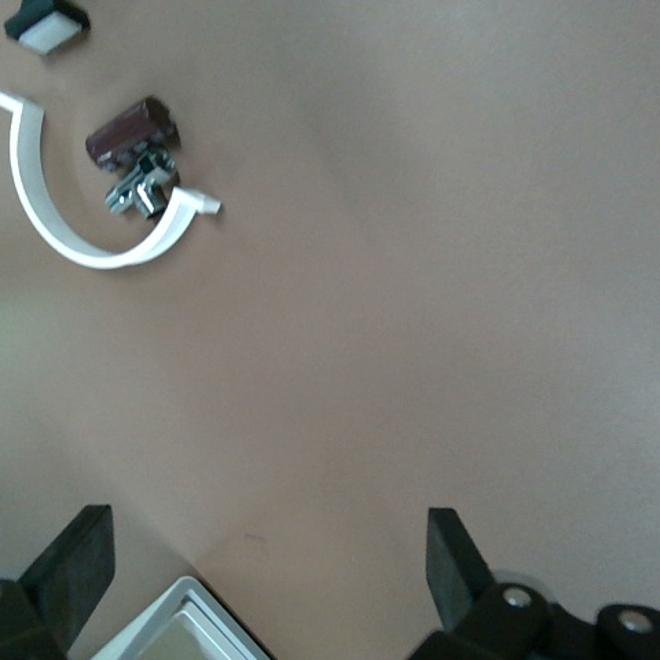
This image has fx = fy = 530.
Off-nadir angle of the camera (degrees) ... 22 degrees
